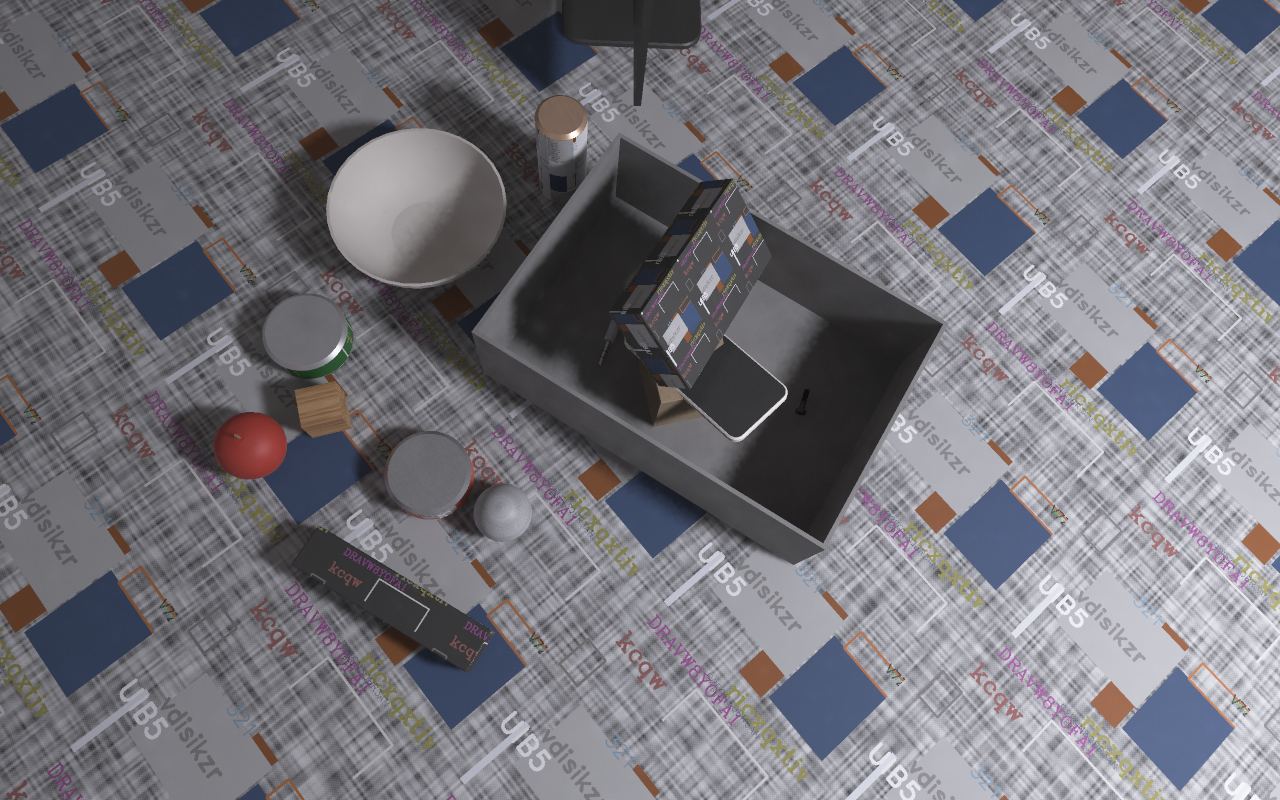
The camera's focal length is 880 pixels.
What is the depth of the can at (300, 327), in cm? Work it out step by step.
Actual span ≈ 9.0 cm
Edge pixels: (277, 305), (339, 366)
Span in pixels = √((339 − 277)² + (366 − 305)²) = 87 px
Depth = focal length × actual span / span in pixels = 880 × 9.0 / 87 = 91.0 cm
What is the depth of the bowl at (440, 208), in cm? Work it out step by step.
Actual span ≈ 18.5 cm
Edge pixels: (326, 208), (505, 208)
Span in pixels = 505 − 326 = 179 px
Depth = focal length × actual span / span in pixels = 880 × 18.5 / 179 = 90.9 cm
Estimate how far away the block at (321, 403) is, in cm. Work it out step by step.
Actual span ≈ 5.0 cm
Edge pixels: (317, 385), (328, 433)
Span in pixels = √((328 − 317)² + (433 − 385)²) = 49 px
Depth = focal length × actual span / span in pixels = 880 × 5.0 / 49 = 89.8 cm
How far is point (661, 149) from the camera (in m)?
1.034
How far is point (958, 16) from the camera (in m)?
1.121
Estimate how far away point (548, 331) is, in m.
0.955
